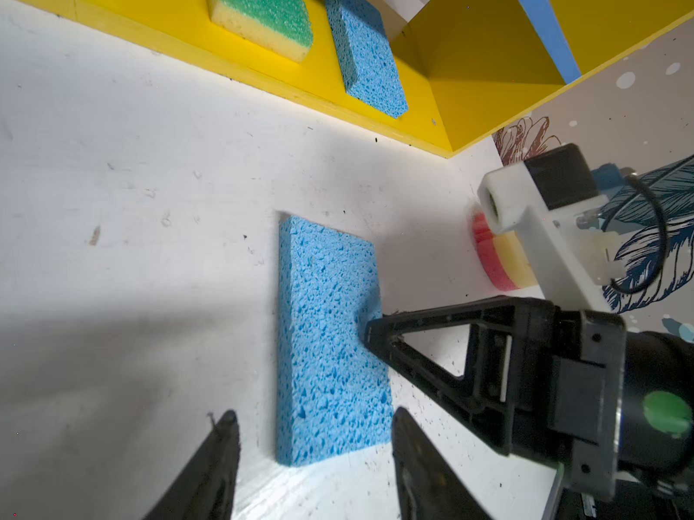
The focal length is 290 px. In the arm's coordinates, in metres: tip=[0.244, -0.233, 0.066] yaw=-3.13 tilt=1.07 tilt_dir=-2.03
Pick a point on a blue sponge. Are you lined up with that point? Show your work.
Blue sponge: pixel (327, 315)
Where the gripper would land if it went straight down: (236, 413)
Offset right in the picture ~ 0.043 m
Offset up in the picture ~ 0.047 m
Picture right, in the arm's axes = (cos(yaw), sin(yaw)) = (cos(-3.13), sin(-3.13)) = (-1.000, -0.012)
Picture up, in the arm's axes = (-sin(yaw), cos(yaw)) = (0.012, -1.000)
Move = offset right * picture right + offset up * picture up = 0.043 * (-1.000, -0.012) + 0.047 * (0.012, -1.000) = (-0.042, -0.048) m
New position = tip + move = (0.244, -0.233) + (-0.042, -0.048) = (0.202, -0.281) m
Length of the move = sqrt((-0.042)**2 + (-0.048)**2) = 0.064 m
Lined up (within 0.02 m)? 0.064 >= 0.02, so no
